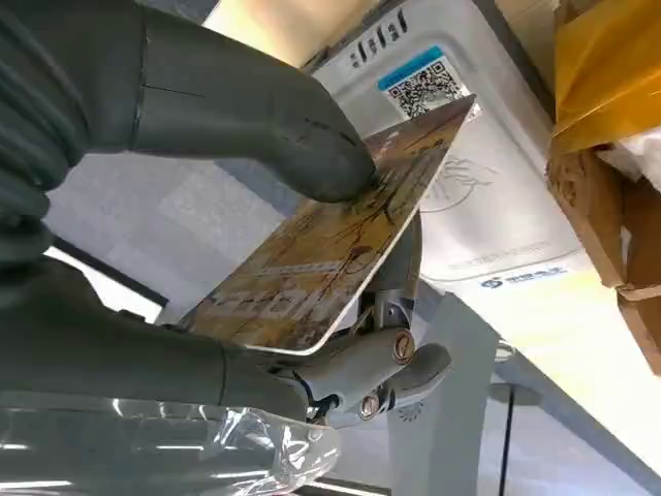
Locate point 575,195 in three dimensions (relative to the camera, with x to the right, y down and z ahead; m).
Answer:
(0.054, -0.012, 0.096)

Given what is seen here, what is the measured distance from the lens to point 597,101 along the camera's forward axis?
0.101 meters

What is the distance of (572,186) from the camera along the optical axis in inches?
3.81

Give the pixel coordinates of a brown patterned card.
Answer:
[329, 249]

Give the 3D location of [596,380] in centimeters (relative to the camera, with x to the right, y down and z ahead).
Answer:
(18.7, 9.4, 30.2)

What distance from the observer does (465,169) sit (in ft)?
0.496

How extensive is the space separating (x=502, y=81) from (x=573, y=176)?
0.043 m

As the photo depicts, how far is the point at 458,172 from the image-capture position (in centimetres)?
15.3

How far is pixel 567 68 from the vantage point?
0.113 m

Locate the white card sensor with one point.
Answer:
(479, 186)

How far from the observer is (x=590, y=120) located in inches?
4.03

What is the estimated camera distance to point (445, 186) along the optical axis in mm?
159

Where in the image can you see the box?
(660, 238)

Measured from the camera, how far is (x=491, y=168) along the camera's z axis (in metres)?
0.148
